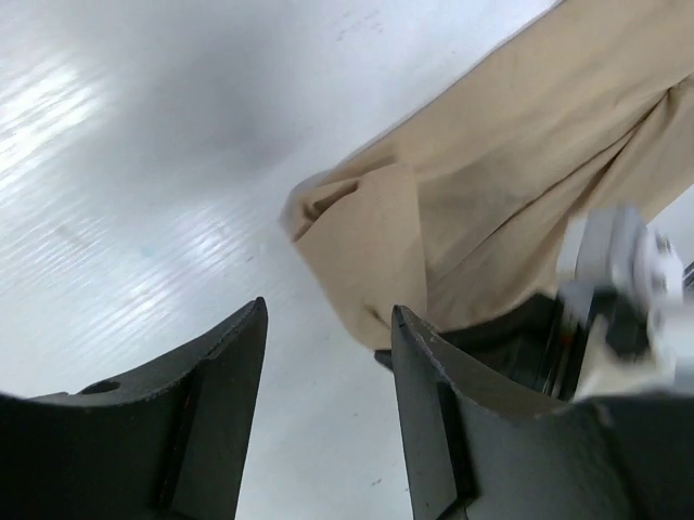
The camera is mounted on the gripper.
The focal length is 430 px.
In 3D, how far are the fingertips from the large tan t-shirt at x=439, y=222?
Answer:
Estimated at 155 millimetres.
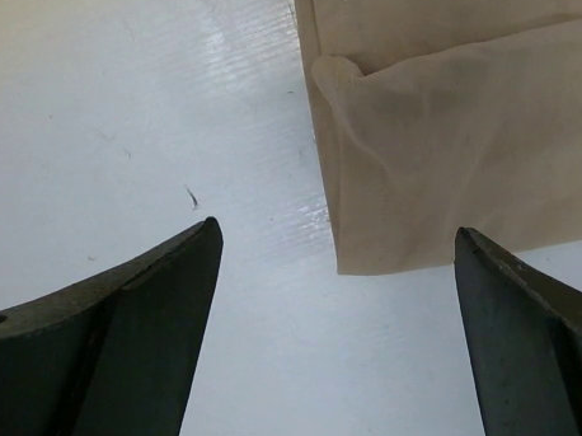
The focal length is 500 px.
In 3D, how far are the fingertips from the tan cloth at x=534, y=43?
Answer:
Estimated at 147 millimetres.
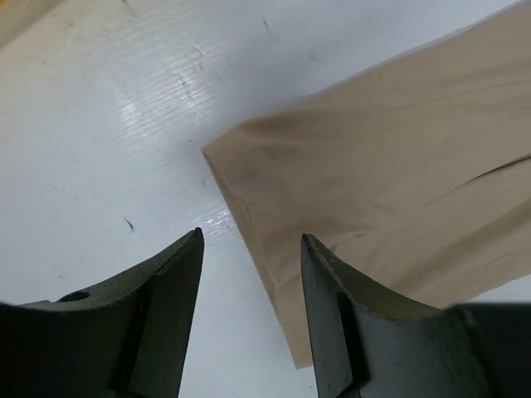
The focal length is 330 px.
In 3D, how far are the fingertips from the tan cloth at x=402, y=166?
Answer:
Estimated at 154 millimetres.
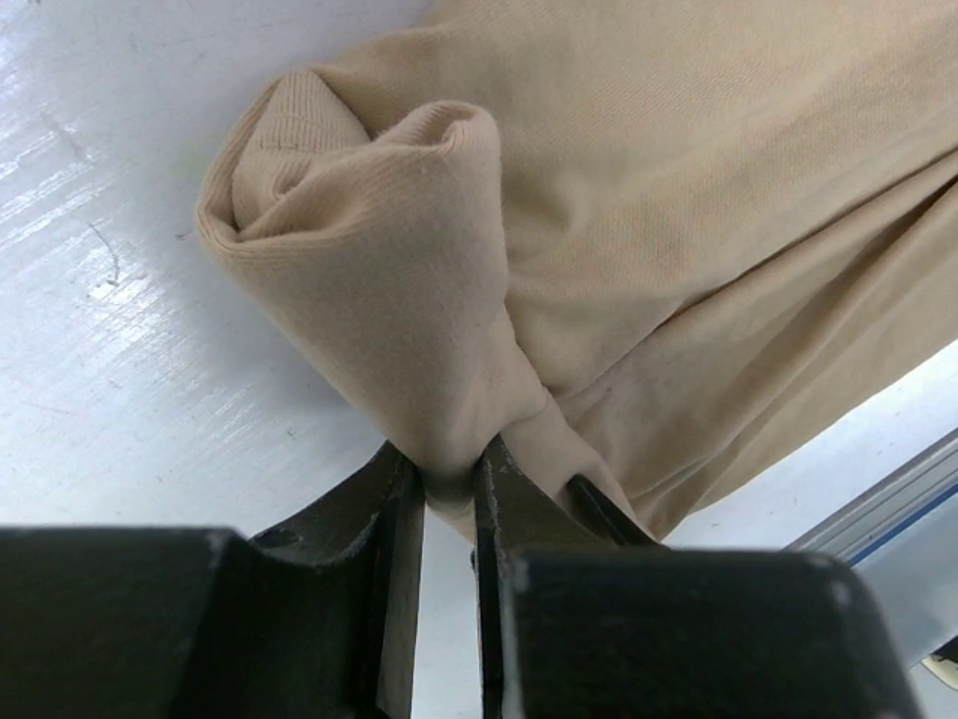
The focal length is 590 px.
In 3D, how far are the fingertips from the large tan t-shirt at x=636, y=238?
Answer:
Estimated at 68 millimetres.
